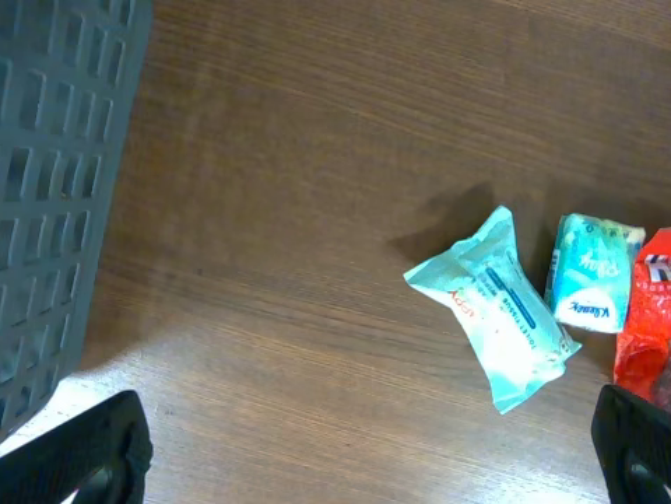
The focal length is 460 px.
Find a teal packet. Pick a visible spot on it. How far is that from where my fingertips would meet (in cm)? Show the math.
Where the fingertips would meet: pixel (369, 414), depth ≈ 9.5 cm
Teal packet: pixel (473, 279), depth ≈ 30.1 cm
Ahead = object depth − fingertip depth = 30.1 − 9.5 = 20.6 cm
Right of the fingertips ≈ 6.7 cm
Down from the fingertips ≈ -1.6 cm
Total distance = √(ahead² + right² + down²) = √(20.6² + 6.7² + (-1.6)²) = 21.7 cm
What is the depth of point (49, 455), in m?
0.07
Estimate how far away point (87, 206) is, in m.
0.30
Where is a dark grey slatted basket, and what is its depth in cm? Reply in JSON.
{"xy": [34, 60], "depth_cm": 21.2}
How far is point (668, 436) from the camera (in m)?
0.07
